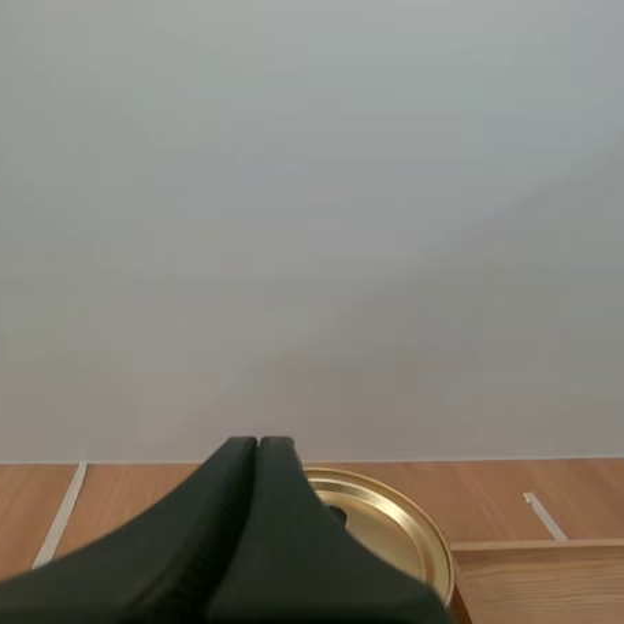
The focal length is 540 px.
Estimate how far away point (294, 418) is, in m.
0.55
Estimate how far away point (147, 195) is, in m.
0.45
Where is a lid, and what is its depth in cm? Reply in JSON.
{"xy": [379, 516], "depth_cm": 39.6}
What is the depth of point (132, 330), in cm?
49.9
